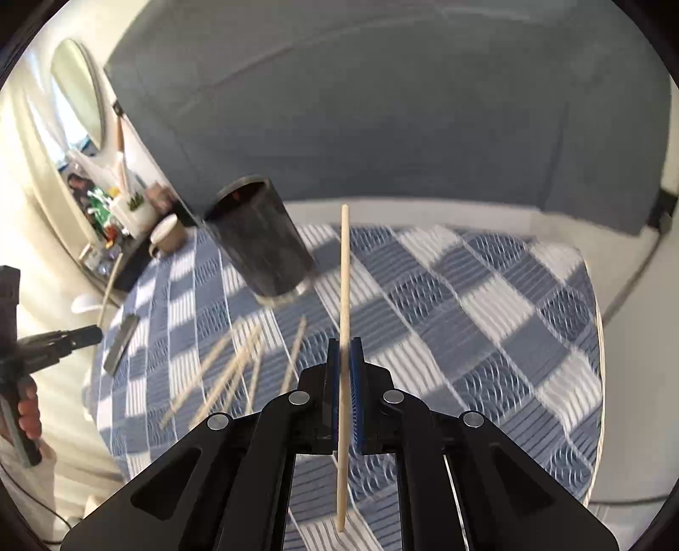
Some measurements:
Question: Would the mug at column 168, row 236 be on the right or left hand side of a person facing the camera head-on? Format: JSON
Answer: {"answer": "right"}

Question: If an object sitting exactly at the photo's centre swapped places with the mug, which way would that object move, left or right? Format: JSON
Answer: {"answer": "left"}

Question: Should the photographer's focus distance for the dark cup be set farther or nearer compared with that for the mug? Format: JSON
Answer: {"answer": "nearer"}

